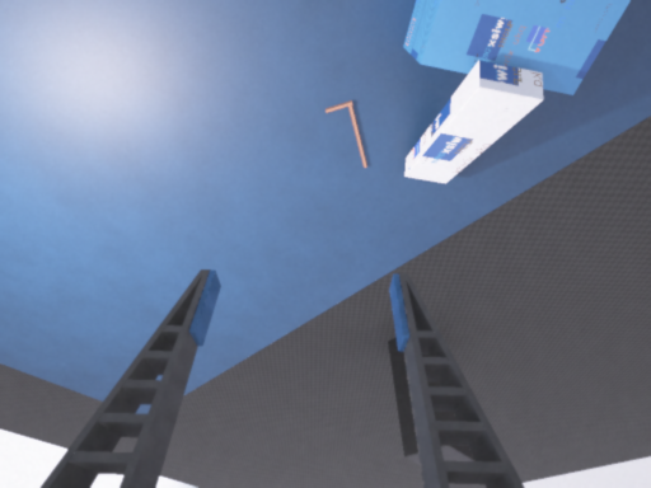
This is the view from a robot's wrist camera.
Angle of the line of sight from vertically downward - 39 deg
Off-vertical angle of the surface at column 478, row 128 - 52 deg
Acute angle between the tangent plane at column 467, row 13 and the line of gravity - 90 deg
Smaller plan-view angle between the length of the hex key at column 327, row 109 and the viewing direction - 19 deg
